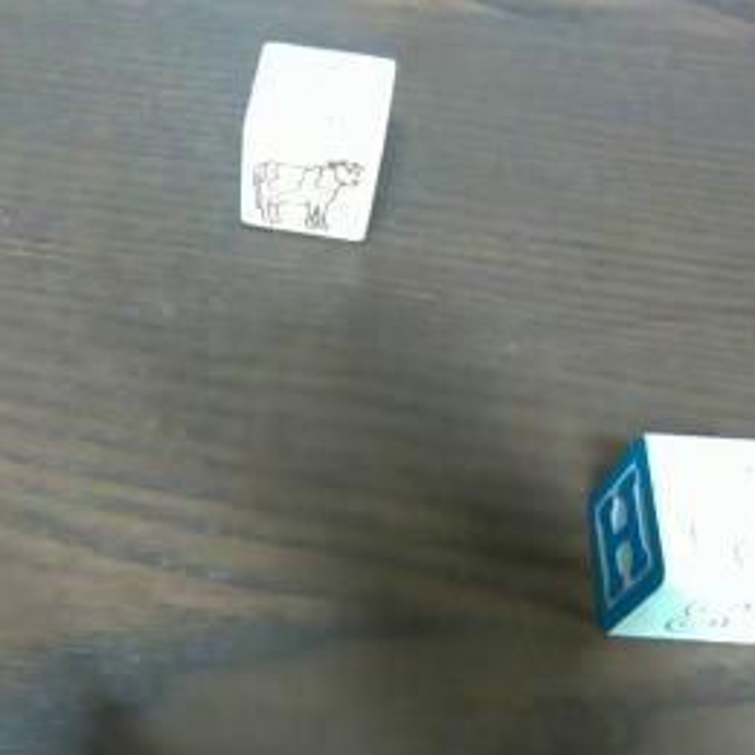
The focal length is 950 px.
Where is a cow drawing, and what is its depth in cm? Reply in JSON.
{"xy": [286, 184], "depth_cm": 21.4}
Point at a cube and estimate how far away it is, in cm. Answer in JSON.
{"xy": [707, 512], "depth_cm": 16.5}
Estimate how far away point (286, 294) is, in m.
0.22
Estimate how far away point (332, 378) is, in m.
0.21
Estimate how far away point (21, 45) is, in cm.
25.3
